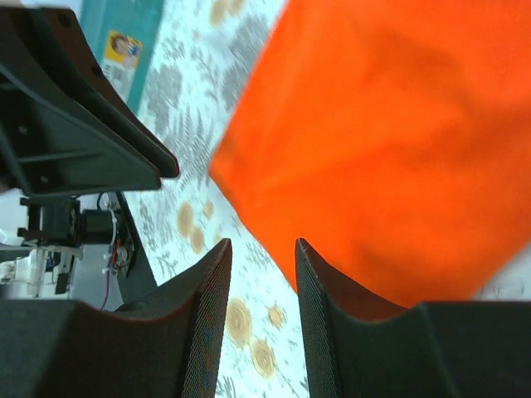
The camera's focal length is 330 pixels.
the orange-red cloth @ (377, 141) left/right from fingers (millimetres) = 61 to the right
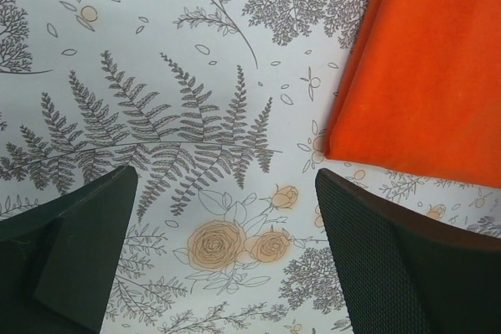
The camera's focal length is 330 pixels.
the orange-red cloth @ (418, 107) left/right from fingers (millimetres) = 122 to the right
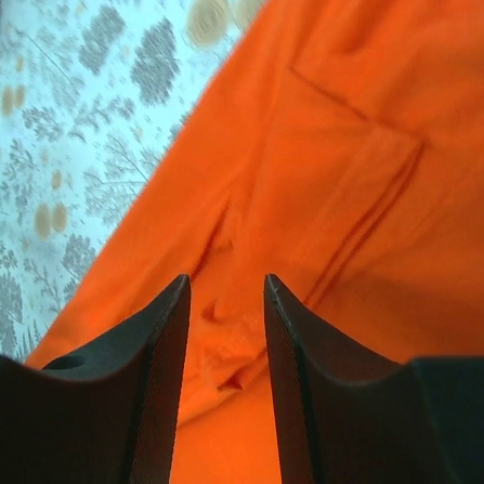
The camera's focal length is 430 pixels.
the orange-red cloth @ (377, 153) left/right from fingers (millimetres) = 69 to the right
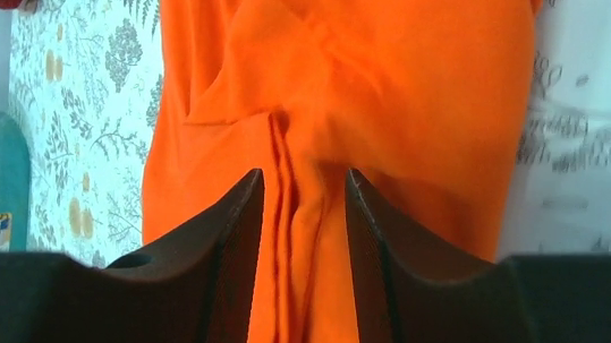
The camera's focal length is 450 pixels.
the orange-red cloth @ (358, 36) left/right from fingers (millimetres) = 19 to the right
